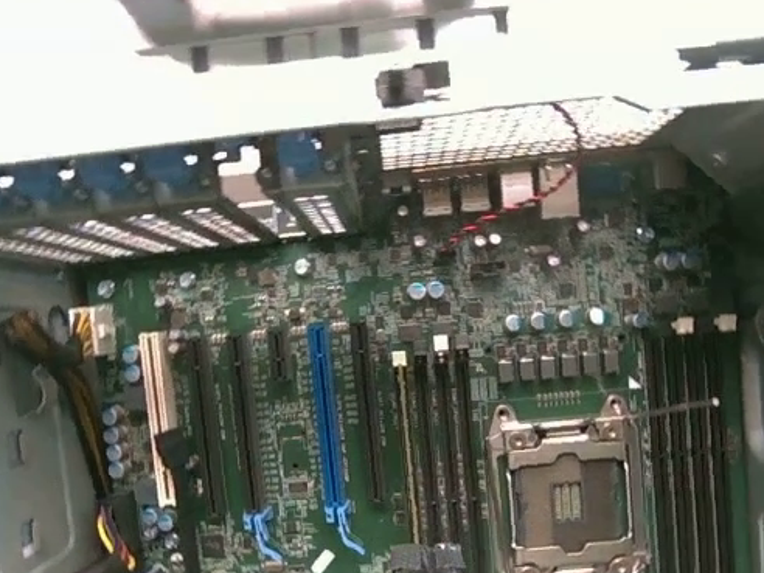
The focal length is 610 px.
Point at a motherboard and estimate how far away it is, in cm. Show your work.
Location: (510, 390)
Edge pixels: (108, 448), (738, 411)
Span in pixels = sqrt((738 - 108)^2 + (448 - 411)^2) = 631 px
Real span ≈ 31.6 cm
Distance from the camera = focal length * real span / span in pixels = 610 * 31.6 / 631 = 30.5 cm
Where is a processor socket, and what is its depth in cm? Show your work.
Location: (566, 491)
Edge pixels: (489, 505), (643, 492)
Span in pixels = sqrt((643 - 489)^2 + (505 - 492)^2) = 155 px
Real span ≈ 7.7 cm
Distance from the camera = focal length * real span / span in pixels = 610 * 7.7 / 155 = 30.3 cm
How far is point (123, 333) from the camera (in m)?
0.309
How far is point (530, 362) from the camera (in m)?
0.298
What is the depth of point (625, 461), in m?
0.302
